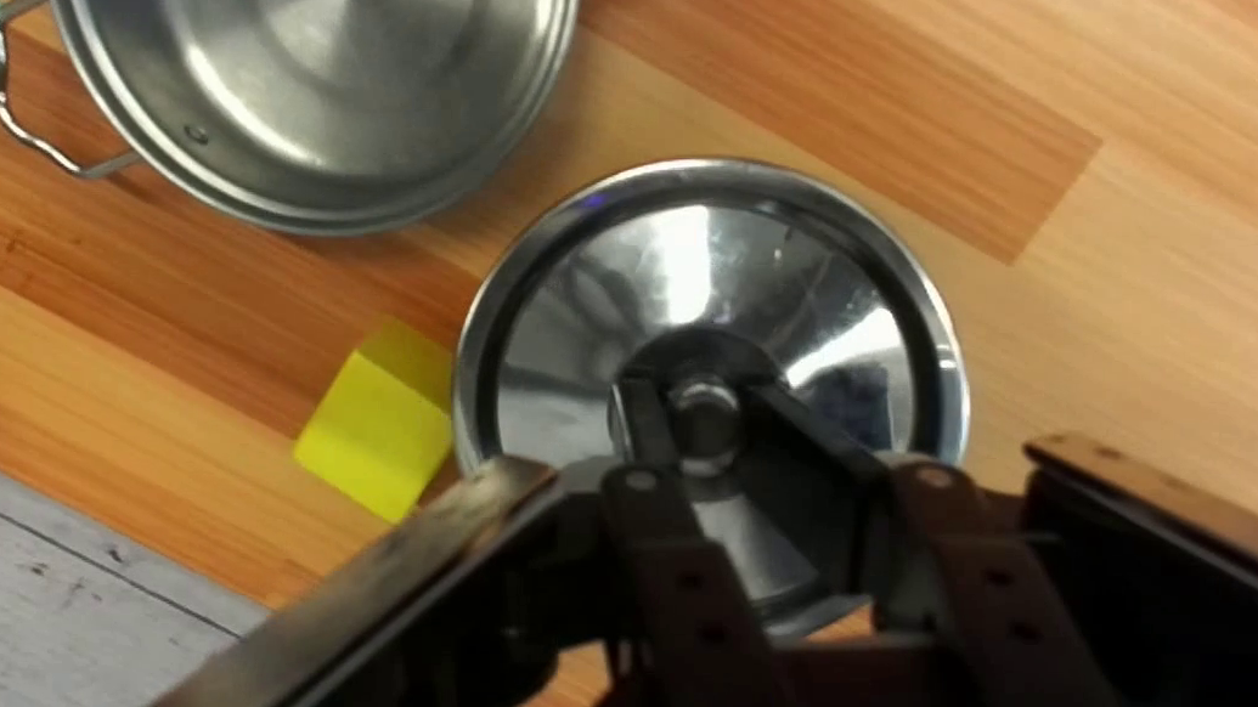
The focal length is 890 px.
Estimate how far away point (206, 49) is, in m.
0.20
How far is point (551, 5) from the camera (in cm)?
17.7
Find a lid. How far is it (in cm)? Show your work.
Position in the image: (681, 280)
Opposite edges: (469, 316), (943, 309)
Apparent size = √((943 - 469)² + (316 - 309)²) = 474 px
True size ≈ 9.0 cm
Distance = focal length · true size / apparent size = 890 · 9.0 / 474 = 16.9 cm
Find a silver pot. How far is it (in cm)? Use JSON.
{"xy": [322, 60], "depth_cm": 19.7}
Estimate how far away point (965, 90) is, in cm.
18.8
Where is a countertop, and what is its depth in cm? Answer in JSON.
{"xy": [1137, 280], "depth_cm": 19.6}
